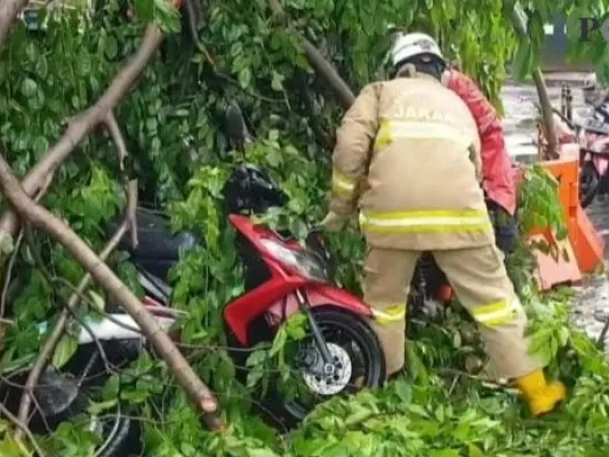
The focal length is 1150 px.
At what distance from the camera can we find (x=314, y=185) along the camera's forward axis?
4.12 meters

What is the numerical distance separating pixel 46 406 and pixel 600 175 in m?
5.60

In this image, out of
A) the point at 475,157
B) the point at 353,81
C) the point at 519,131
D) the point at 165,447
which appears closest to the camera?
the point at 165,447

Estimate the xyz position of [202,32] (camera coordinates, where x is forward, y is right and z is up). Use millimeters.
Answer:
(4379, -386, 744)

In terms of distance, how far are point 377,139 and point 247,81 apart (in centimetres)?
62

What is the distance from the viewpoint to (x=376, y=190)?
3.71 m

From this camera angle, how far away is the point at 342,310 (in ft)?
12.1

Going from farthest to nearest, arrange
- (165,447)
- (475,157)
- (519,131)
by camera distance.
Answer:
(519,131) > (475,157) > (165,447)

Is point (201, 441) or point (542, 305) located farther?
point (542, 305)

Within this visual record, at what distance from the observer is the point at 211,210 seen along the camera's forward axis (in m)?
3.70

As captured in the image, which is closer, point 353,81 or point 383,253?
point 383,253

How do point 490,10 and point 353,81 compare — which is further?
point 353,81

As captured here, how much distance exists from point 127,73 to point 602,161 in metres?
4.98

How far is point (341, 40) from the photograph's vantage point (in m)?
4.62

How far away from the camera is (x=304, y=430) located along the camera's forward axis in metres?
3.29

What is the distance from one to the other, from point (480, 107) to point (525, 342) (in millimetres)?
880

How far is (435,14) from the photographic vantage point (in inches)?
164

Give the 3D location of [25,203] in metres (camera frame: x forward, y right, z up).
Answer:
(3.32, -0.80, 0.07)

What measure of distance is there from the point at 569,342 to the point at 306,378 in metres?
0.88

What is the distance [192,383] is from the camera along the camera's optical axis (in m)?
3.10

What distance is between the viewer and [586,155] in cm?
823

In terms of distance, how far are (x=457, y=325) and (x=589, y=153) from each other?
14.1 feet

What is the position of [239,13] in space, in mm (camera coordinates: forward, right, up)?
(4335, -245, 810)
